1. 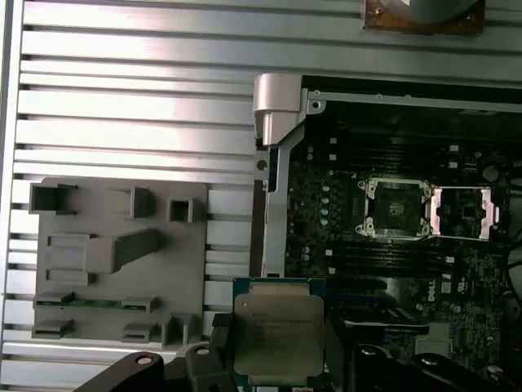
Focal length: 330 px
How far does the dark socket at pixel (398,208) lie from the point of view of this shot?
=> 15.8 inches
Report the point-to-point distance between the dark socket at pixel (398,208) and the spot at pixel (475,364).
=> 8.7 inches
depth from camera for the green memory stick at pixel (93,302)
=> 16.0 inches
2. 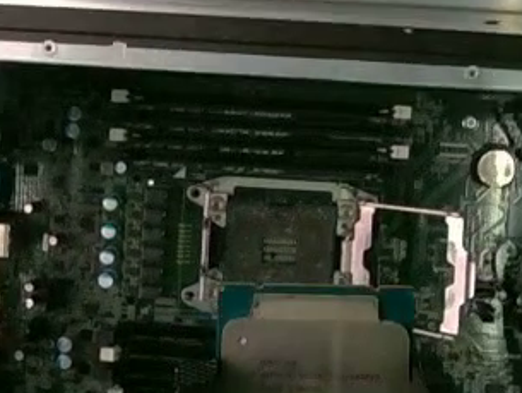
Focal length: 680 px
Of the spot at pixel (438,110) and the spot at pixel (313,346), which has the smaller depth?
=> the spot at pixel (313,346)
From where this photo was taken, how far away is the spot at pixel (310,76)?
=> 8.5 inches
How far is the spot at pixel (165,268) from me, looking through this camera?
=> 14.7 inches
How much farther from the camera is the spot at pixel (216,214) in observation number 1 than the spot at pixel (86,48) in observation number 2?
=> 8.3 inches
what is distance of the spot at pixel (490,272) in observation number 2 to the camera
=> 14.6 inches
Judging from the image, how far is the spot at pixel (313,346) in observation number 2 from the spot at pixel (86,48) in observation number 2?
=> 4.8 inches
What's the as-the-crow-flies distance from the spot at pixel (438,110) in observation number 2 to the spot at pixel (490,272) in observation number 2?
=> 3.6 inches
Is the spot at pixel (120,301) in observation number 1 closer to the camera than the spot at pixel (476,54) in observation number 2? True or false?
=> false
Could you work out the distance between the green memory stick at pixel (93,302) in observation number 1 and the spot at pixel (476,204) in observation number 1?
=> 19.2 inches
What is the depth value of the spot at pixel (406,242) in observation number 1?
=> 15.8 inches
